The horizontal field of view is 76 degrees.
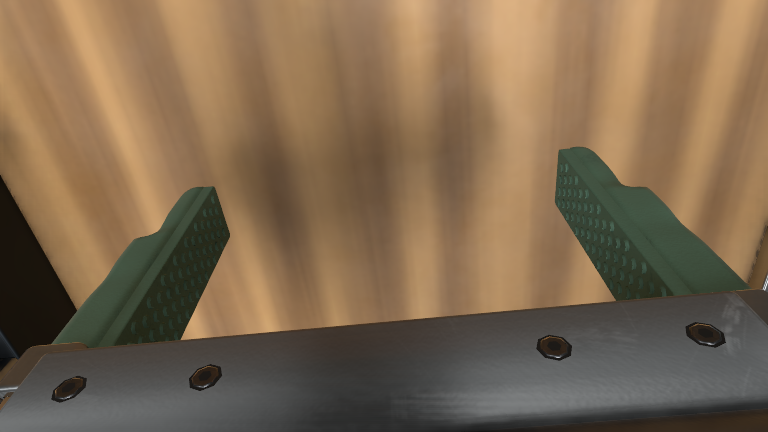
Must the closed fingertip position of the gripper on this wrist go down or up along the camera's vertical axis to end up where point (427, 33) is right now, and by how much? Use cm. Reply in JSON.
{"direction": "up", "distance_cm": 7.5}

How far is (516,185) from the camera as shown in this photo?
10.33 inches

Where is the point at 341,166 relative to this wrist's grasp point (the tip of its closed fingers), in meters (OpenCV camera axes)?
(-0.023, -0.019, 0.093)

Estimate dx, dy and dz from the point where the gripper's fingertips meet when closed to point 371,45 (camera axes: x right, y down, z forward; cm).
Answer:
(-0.7, -7.1, 6.2)

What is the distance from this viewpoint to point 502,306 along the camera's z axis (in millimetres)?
305

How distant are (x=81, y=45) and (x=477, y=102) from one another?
18.6cm

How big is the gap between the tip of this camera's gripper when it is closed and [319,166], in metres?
0.101

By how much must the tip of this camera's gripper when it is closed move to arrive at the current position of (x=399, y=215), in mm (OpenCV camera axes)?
(8, 7, 108)

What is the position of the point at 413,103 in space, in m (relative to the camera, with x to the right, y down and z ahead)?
(0.014, -0.055, 0.240)

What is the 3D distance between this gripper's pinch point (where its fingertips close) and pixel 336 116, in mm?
93

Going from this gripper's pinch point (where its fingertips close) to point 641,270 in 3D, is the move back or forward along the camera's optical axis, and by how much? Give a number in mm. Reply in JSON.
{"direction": "back", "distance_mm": 58}

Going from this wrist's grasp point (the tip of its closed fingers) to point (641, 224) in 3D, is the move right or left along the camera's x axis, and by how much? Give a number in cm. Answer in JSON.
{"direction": "right", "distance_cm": 5.9}

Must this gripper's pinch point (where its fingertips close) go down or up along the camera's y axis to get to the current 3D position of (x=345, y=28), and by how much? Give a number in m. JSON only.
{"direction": "up", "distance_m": 0.077}

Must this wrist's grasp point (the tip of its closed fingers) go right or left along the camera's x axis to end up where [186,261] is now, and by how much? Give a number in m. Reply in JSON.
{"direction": "left", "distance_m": 0.055}

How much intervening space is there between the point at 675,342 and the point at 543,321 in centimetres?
1.7

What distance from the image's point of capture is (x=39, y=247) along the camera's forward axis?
0.278m

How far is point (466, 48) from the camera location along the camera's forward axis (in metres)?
0.227

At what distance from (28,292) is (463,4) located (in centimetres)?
27.0

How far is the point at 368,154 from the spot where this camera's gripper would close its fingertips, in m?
0.093

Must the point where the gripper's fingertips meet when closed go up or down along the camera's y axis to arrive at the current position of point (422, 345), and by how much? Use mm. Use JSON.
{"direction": "down", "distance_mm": 26}
